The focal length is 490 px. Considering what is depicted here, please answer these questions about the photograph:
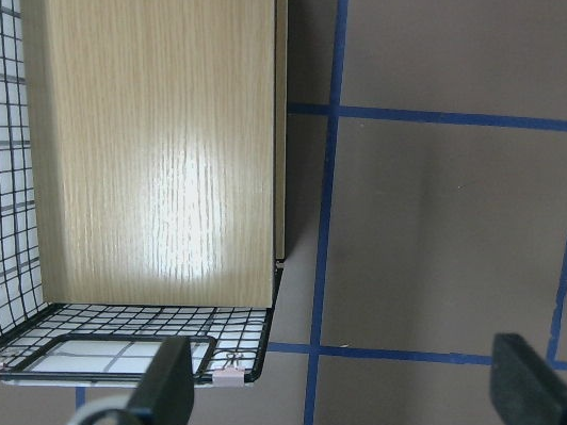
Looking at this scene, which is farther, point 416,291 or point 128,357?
point 416,291

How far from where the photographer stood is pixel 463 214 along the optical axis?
473 mm

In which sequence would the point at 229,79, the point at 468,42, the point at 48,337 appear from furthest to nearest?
the point at 468,42
the point at 229,79
the point at 48,337

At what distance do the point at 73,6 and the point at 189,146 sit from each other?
13.8 centimetres

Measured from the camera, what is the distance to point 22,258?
427 millimetres

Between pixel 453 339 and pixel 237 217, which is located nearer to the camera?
pixel 237 217

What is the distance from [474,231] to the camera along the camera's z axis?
0.474m

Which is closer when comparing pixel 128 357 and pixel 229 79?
pixel 128 357

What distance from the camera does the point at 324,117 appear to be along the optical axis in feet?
1.539

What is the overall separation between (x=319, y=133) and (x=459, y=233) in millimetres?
168

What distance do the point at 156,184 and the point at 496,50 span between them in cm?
33.5

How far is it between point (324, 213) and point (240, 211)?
0.291 feet

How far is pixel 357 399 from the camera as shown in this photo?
1.616 feet

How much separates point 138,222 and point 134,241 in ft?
0.056

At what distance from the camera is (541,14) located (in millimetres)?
457

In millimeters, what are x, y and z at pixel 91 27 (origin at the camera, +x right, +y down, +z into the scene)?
(-151, -145, 396)

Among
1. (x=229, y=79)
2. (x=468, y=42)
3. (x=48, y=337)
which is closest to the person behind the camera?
(x=48, y=337)

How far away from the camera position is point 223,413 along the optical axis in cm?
49.8

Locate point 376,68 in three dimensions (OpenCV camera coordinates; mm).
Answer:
(88, -136, 466)

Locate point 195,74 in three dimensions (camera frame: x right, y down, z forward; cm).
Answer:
(-7.2, -11.4, 41.2)

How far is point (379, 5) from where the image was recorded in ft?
1.515

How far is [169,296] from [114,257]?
0.190ft

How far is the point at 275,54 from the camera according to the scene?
0.428 metres
